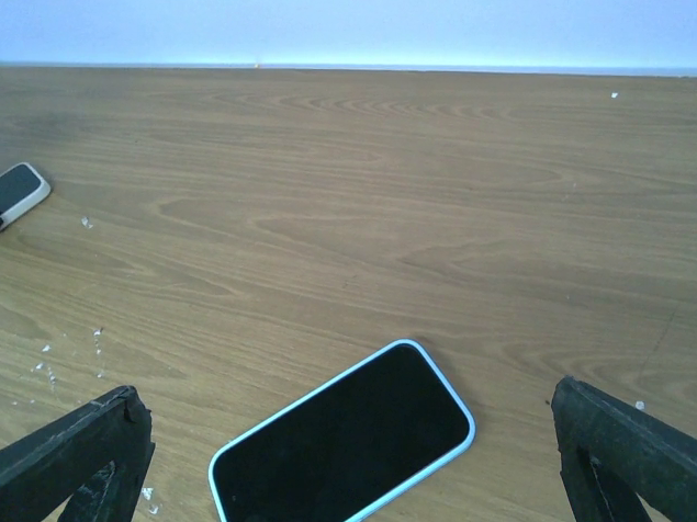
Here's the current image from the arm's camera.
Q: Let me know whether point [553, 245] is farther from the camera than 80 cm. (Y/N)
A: N
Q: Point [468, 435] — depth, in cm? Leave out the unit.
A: 23.8
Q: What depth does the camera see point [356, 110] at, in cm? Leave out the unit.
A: 44.1
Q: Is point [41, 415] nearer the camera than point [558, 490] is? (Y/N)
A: N
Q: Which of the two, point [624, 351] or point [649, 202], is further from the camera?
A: point [649, 202]
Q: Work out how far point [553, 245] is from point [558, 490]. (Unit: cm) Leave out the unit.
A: 16.1
